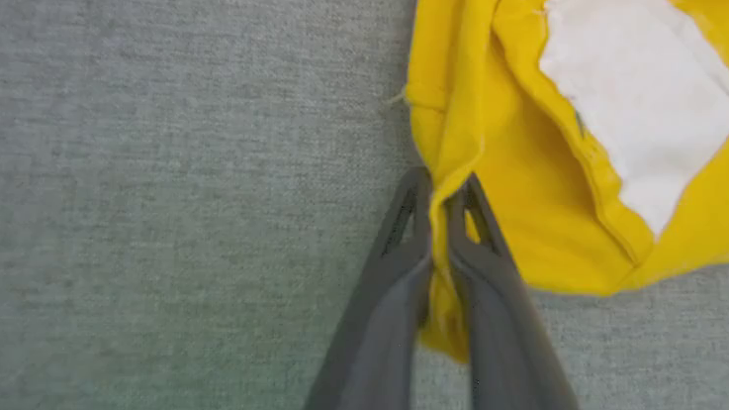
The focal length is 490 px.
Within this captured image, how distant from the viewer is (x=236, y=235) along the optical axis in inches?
4.36

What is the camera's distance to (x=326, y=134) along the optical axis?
115 mm

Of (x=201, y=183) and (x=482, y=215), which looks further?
(x=201, y=183)

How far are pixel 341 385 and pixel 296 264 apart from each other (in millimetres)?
52

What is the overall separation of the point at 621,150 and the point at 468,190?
46 millimetres

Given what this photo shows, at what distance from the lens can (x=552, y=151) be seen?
0.115 metres

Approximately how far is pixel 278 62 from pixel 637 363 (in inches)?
4.69

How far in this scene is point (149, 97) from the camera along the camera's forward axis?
4.36 inches

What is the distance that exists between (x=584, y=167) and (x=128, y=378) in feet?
0.351

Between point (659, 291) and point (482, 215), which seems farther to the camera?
point (659, 291)

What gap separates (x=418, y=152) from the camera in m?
0.113

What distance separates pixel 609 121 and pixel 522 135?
0.022m

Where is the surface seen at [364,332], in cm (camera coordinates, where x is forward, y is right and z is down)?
(6.9, 0.0, 1.7)

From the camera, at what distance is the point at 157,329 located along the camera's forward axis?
0.107 meters

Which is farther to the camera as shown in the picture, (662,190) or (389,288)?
(662,190)

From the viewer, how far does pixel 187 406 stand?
10.7cm

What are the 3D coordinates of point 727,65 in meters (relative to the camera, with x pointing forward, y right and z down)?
(0.125, 0.106, -0.040)

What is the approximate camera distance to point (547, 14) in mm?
117

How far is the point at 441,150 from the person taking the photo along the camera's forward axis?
10.2 centimetres

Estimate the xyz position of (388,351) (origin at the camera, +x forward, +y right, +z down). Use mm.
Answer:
(68, 3, 20)
